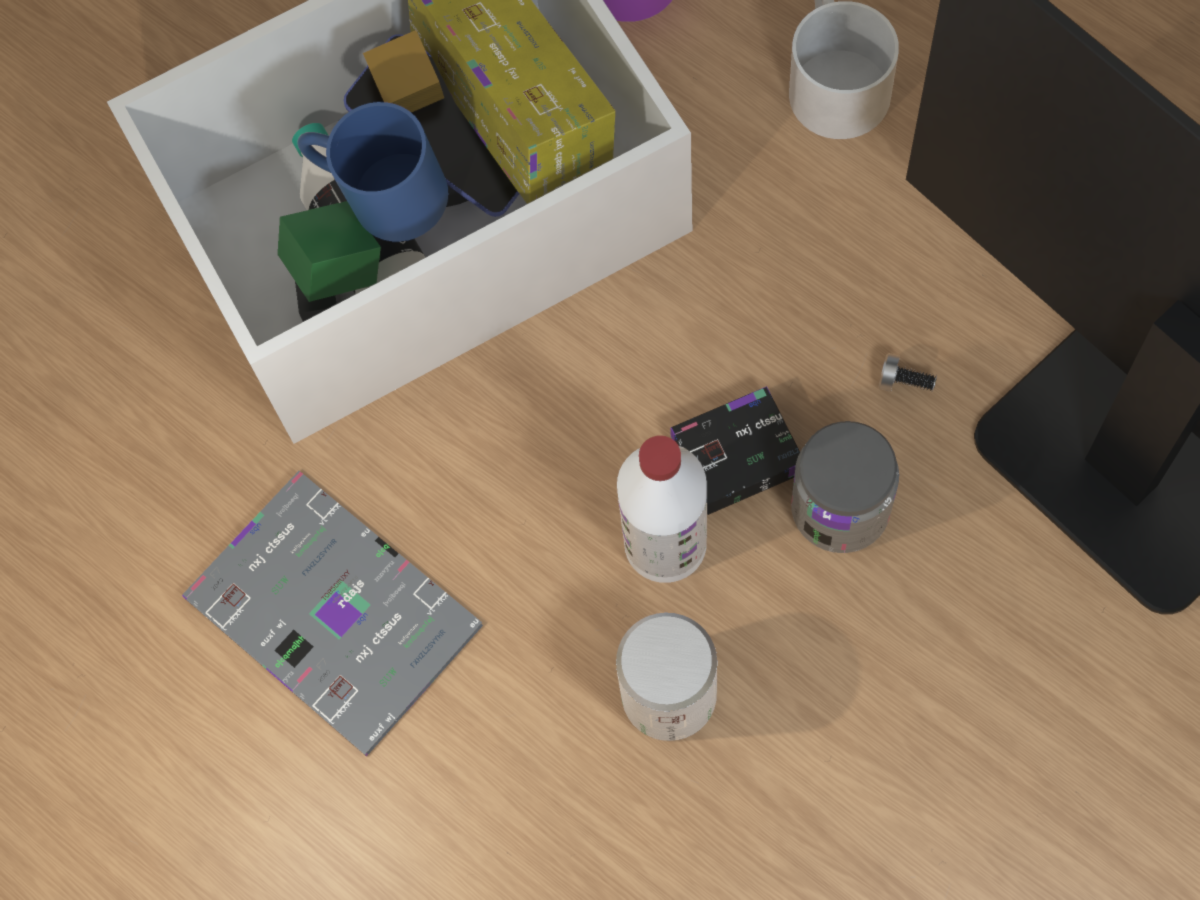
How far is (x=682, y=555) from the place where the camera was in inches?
61.87

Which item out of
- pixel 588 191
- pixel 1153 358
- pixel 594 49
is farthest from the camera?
pixel 594 49

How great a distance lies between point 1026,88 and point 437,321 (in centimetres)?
51.4

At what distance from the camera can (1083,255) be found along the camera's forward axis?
1456mm

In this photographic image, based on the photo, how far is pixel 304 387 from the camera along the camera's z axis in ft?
5.272

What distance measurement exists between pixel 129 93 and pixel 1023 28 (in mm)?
711

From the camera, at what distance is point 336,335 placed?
155.9cm

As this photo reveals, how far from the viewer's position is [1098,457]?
161.3 centimetres

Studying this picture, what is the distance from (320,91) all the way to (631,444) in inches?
15.86

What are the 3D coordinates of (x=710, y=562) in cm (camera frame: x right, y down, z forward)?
(8.8, 9.0, 163.3)

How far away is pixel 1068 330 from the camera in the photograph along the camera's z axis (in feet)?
5.535

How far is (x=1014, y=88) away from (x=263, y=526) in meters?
0.689

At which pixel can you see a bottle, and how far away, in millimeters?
(663, 510), 1484 millimeters

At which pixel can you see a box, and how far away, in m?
(518, 89), 1.579 m

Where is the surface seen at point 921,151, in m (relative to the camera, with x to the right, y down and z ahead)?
(0.242, -0.225, 1.543)

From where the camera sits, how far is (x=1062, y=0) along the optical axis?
1.795m

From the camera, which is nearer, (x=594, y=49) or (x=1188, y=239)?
(x=1188, y=239)

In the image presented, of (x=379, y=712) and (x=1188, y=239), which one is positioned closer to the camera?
(x=1188, y=239)

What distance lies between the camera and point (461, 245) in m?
1.552
